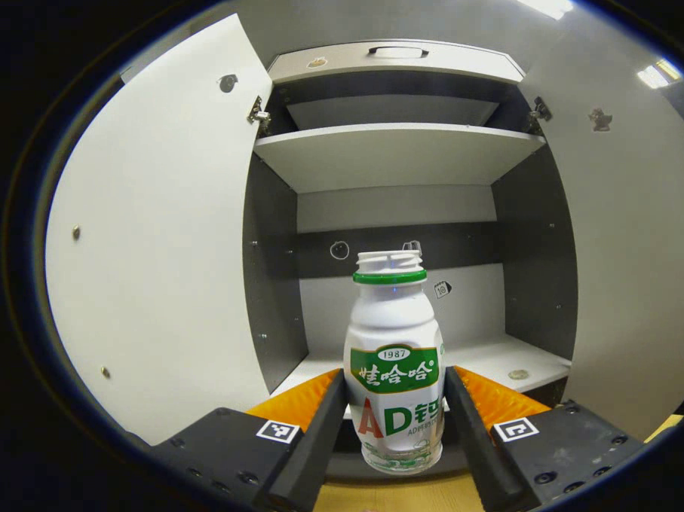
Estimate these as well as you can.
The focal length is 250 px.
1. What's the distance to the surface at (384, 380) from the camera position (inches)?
4.4
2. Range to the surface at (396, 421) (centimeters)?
10.7
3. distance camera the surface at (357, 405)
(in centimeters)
12.2
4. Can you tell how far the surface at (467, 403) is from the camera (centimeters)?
8.8
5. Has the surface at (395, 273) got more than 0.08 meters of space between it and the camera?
yes
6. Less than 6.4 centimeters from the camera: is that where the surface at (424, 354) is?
no
